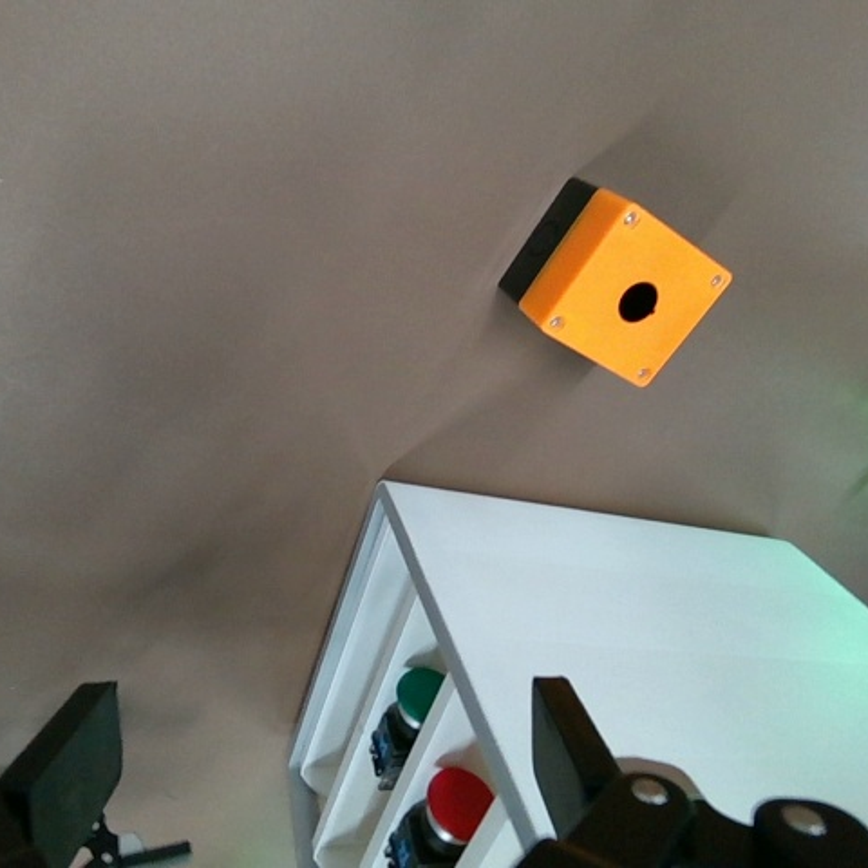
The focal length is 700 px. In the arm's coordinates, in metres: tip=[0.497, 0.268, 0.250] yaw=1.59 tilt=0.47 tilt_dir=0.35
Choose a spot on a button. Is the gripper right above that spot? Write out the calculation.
Button: at (456, 798)
Where the gripper would land: (270, 305)
Offset right in the image ≈ 0.071 m
Offset up in the image ≈ -0.214 m
Image right, in the arm's axes = (cos(yaw), sin(yaw)) = (cos(1.59), sin(1.59)) = (-0.019, 1.000)
Image up, in the arm's axes = (-sin(yaw), cos(yaw)) = (-1.000, -0.019)
Move = offset right × image right + offset up × image up = 0.071 × (-0.019, 1.000) + (-0.214) × (-1.000, -0.019) = (0.213, 0.075) m
Target = tip + move = (0.497, 0.268) + (0.213, 0.075) = (0.710, 0.343) m
Length of the move = √(0.213² + 0.075²) = 0.226 m
Lined up (within 0.02 m)? 0.226 ≥ 0.02, so no
